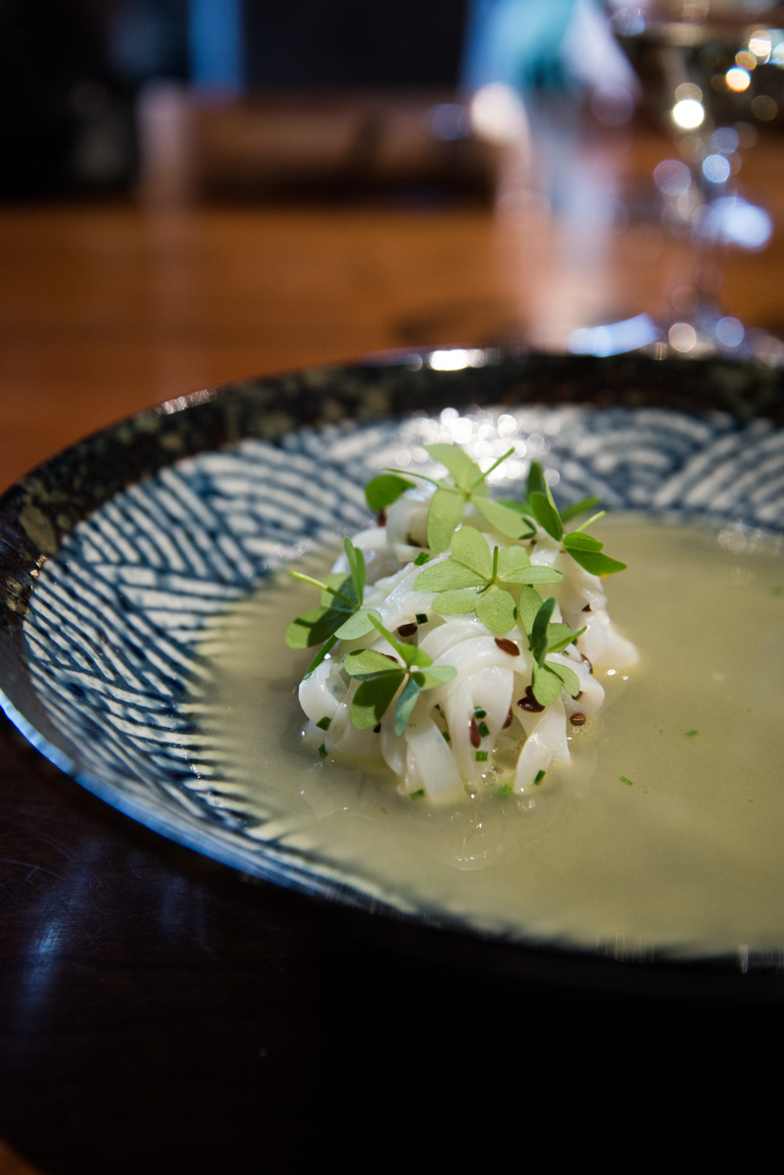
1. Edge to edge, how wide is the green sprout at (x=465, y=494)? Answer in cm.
~2.7 centimetres
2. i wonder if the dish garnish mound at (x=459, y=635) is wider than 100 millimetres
no
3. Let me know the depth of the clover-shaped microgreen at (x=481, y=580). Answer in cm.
~27.0 centimetres
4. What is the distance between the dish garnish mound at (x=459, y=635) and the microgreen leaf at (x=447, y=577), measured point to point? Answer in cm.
~1.2 centimetres
